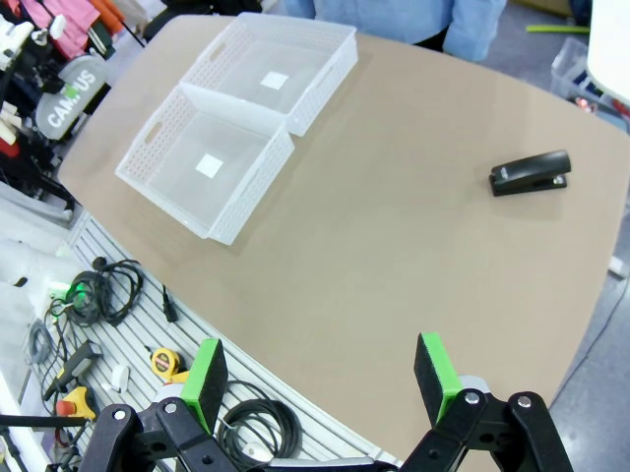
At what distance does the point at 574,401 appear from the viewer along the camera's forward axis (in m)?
0.986

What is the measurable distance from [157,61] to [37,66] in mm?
378

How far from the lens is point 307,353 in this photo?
46.7cm

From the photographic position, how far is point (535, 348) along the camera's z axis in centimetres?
37.7

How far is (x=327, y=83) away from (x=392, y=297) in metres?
0.356

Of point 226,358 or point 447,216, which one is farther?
point 226,358

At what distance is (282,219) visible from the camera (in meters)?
0.541

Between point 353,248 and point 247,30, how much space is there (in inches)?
21.25

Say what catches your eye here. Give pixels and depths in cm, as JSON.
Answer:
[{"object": "stapler", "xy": [532, 173], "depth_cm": 39.9}]

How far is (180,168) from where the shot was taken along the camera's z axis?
2.105ft

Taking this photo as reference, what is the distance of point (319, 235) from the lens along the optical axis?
20.23 inches

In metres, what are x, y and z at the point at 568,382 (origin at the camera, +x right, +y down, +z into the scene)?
(0.936, 0.516, 1.020)

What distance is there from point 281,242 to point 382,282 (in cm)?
16.2

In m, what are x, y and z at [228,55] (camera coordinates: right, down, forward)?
(-0.184, -0.397, 0.673)

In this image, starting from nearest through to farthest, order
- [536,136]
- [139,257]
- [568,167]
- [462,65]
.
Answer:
[568,167] < [536,136] < [462,65] < [139,257]

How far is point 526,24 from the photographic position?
154.2cm

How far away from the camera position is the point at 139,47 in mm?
2443
